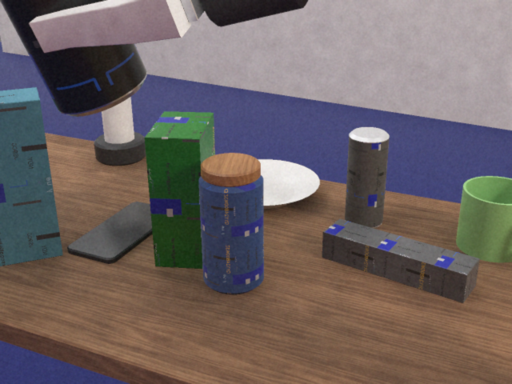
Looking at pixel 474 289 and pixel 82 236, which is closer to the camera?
pixel 474 289

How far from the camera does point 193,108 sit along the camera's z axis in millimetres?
4484

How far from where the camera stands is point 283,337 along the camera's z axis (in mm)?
707

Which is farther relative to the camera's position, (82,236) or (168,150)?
(82,236)

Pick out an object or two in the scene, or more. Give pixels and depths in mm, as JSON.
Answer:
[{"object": "phone", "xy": [115, 234], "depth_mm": 900}, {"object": "box", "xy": [178, 185], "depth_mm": 788}]

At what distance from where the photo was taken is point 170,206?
0.801m

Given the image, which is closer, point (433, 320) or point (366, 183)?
point (433, 320)

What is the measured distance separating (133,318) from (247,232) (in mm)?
158

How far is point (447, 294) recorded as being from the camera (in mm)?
767

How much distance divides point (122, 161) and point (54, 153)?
5.97 inches

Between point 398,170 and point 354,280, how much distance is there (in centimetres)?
275.2

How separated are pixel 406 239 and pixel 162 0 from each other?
1.809ft

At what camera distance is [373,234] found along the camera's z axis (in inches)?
32.68

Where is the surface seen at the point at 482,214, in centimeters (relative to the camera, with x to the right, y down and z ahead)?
(27.9, 2.7, 82.5)

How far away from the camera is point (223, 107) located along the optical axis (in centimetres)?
449.4

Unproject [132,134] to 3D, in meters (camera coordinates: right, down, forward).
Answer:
(-0.213, -0.100, 1.154)

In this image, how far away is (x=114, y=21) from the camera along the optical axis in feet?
1.189

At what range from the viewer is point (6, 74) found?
5332 millimetres
